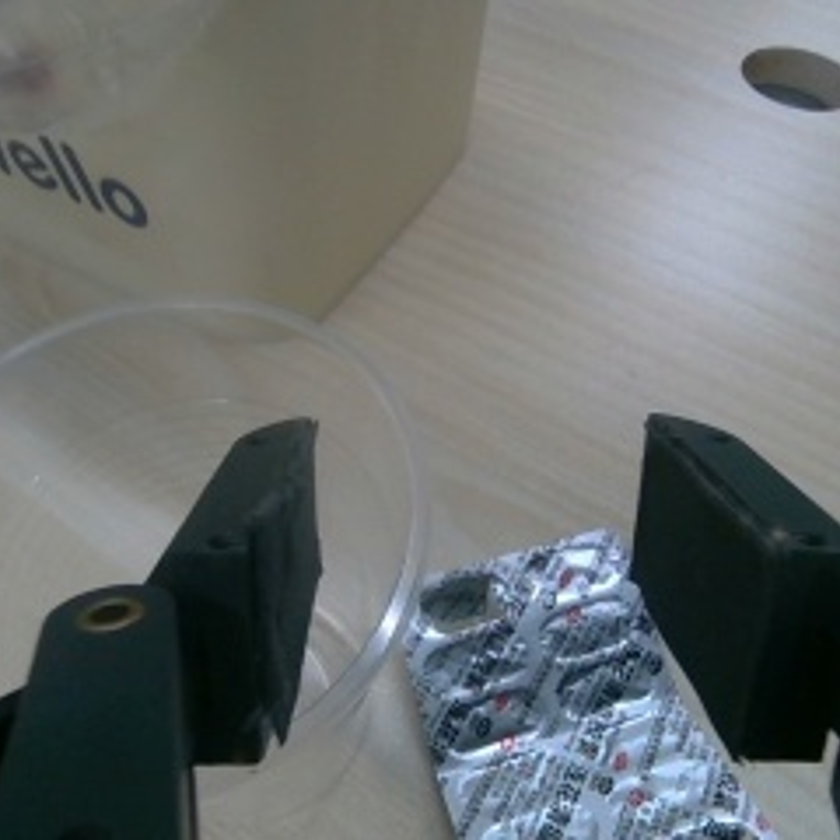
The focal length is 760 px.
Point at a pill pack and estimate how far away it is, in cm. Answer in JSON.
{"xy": [544, 698], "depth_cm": 16.2}
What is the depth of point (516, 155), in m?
0.29
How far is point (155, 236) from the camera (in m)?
0.20
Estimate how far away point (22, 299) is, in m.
0.24
